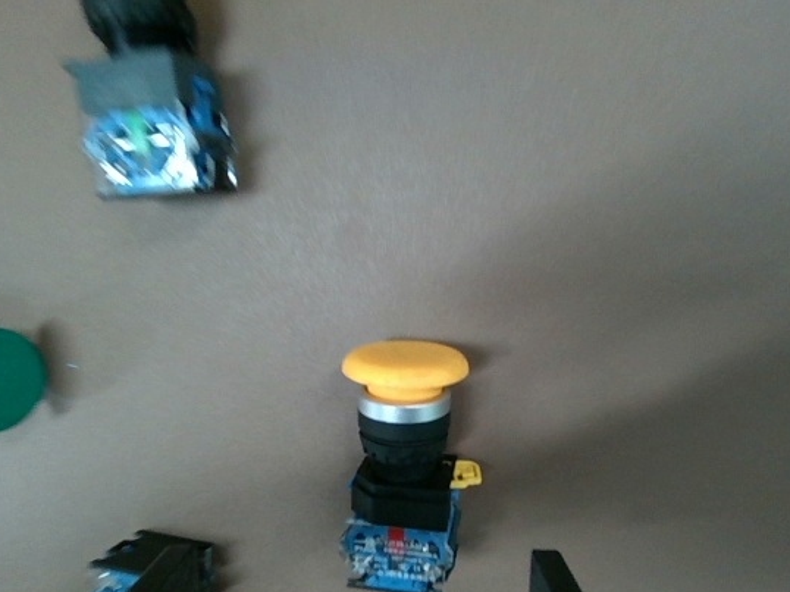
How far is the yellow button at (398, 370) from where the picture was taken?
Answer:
The camera depth at the yellow button at (398, 370) is 17.0 centimetres.
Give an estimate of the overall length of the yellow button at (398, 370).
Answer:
Measured end to end, the yellow button at (398, 370) is approximately 3.9 centimetres.
